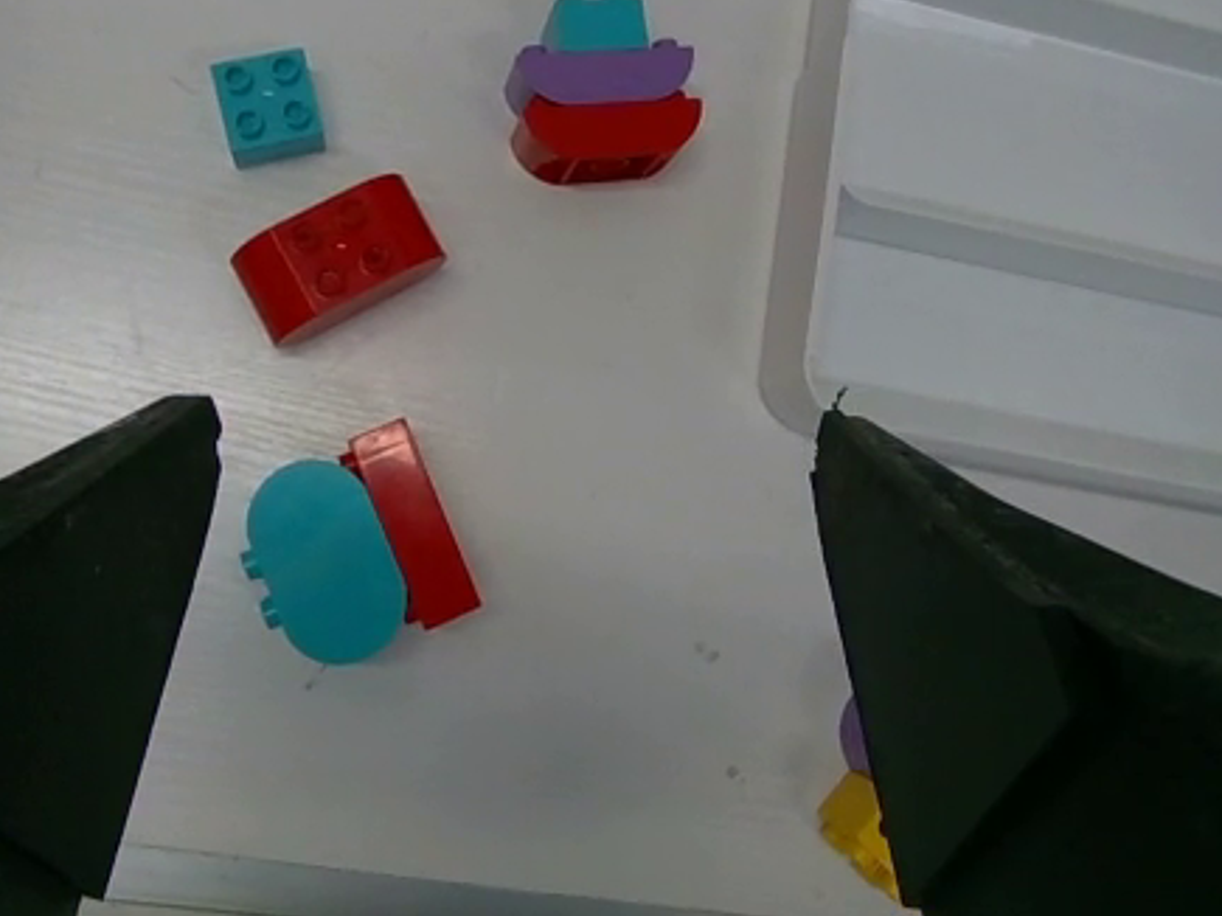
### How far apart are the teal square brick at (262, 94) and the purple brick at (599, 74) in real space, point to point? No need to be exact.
Around 11 cm.

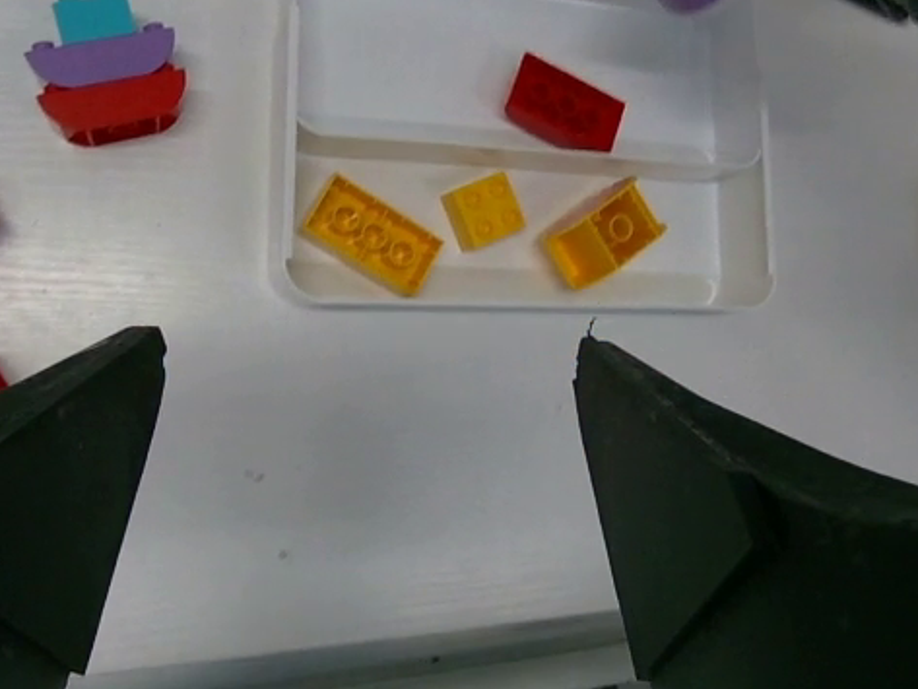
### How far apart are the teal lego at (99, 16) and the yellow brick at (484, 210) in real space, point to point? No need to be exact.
Around 20 cm.

